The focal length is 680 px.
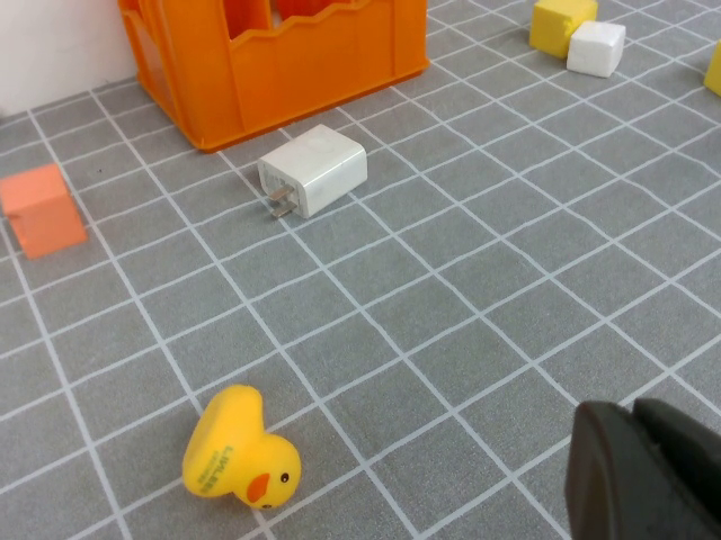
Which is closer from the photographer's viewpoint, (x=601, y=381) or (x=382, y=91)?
(x=601, y=381)

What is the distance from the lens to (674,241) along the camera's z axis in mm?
390

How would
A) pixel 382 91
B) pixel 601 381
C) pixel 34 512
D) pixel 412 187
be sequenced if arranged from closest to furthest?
pixel 34 512 → pixel 601 381 → pixel 412 187 → pixel 382 91

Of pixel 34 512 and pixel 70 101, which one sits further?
pixel 70 101

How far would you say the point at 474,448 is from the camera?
0.301 m

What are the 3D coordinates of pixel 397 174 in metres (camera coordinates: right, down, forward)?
(0.027, -0.069, 0.454)

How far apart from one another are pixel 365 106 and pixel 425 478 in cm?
31.7

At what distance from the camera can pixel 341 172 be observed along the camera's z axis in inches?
16.61

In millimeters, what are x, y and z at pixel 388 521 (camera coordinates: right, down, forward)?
(13, 100, 279)

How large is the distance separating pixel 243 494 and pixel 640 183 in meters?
0.311

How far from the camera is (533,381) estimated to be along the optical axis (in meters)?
0.325

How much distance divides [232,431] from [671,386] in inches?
7.99

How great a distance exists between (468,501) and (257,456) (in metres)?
0.090

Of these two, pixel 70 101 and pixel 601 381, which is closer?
pixel 601 381

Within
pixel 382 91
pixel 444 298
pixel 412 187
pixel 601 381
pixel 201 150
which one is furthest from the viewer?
pixel 382 91

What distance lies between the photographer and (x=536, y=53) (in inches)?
22.32

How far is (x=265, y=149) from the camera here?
48.7cm

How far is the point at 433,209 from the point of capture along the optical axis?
0.425m

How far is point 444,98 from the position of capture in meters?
0.523

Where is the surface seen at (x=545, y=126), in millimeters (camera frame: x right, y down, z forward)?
(134, -108, 487)

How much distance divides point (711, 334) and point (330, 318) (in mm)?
191

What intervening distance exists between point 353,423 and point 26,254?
0.779 feet

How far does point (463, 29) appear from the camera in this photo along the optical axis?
0.608 metres
